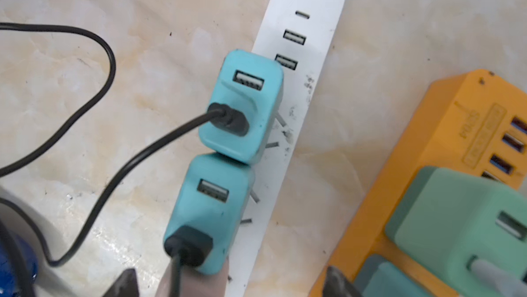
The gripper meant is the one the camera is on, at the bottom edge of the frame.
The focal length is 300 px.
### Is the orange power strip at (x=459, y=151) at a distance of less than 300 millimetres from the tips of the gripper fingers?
yes

